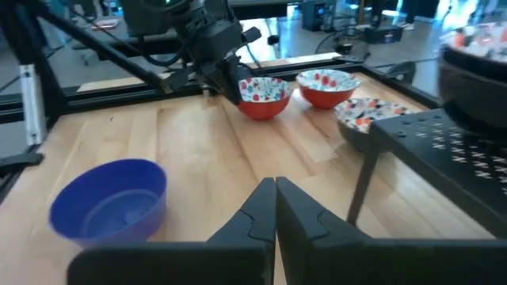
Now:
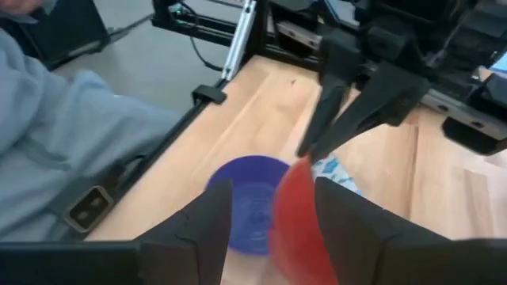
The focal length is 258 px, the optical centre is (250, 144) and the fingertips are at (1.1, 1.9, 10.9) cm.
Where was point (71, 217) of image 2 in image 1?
out of view
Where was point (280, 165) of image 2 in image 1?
[128, 163]
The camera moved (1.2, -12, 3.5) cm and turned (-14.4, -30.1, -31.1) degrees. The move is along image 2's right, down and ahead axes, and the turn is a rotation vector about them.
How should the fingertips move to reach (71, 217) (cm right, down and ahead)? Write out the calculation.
Match in image 1: out of view, so can't triangulate
Estimated depth ≈ 26.1 cm
Right of the camera ≈ -18.3 cm
Down from the camera ≈ 7.4 cm
Offset = (right, down, depth) − fingertips = (-18.3, 7.4, 26.1) − (1.1, 1.9, 10.9) = (-19.4, 5.5, 15.2) cm
Between the fingers? no
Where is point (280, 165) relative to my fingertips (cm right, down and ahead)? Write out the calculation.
Match in image 1: (128, 163)
Lens distortion: small
Corrected for the turn = (128, 163) rotated by (14.4, 30.1, 31.1) degrees = (289, 73)
Disparity in y = 73 − 165 = -92 px
Pixels from centre = 73 − 144 = -71 px
Depth = (focal length × move down − pixels from centre × move ahead) ÷ disparity = (258 × (-12) − (-71) × 3.5) ÷ (-92) = (-3096 − (-248.5)) ÷ (-92) = -2847.5 ÷ (-92) = 31.0 cm
Right of the camera = (x − centre x) × depth ÷ focal length = (280 − 250) × 31.0 ÷ 258 = 3.6 cm
Down from the camera = (y − centre y) × depth ÷ focal length = (165 − 144) × 31.0 ÷ 258 = 2.5 cm
Offset = (right, down, depth) − fingertips = (3.6, 2.5, 31.0) − (1.1, 1.9, 10.9) = (2.5, 0.6, 20.1) cm
Between the fingers? no
